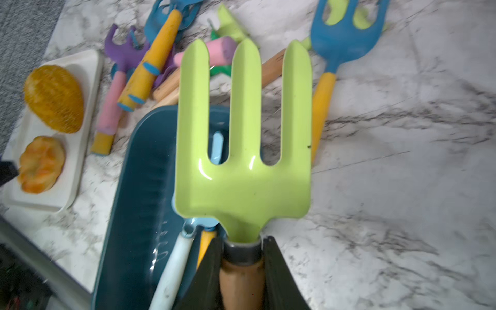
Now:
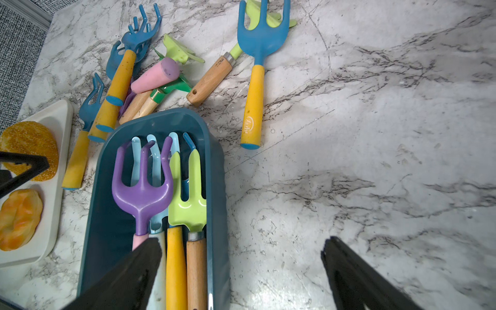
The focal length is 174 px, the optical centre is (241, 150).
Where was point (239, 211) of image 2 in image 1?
[270, 230]
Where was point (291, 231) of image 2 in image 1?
[326, 269]
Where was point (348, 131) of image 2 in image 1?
[421, 181]
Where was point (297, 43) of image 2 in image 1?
[381, 54]
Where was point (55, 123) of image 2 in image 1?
[83, 74]
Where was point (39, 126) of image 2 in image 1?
[66, 74]
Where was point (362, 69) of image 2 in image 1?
[460, 111]
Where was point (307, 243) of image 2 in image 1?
[341, 288]
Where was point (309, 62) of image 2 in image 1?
[391, 83]
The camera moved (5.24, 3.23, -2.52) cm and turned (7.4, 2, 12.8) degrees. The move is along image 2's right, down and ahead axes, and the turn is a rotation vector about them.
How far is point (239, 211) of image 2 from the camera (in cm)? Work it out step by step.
Match in image 1: (270, 230)
Lens distortion: small, but non-square pixels can throw off triangulation
Depth ≈ 21.9 cm
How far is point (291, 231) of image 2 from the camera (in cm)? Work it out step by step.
Match in image 1: (326, 269)
Lens distortion: small, but non-square pixels can throw off triangulation
Depth ≈ 19.4 cm
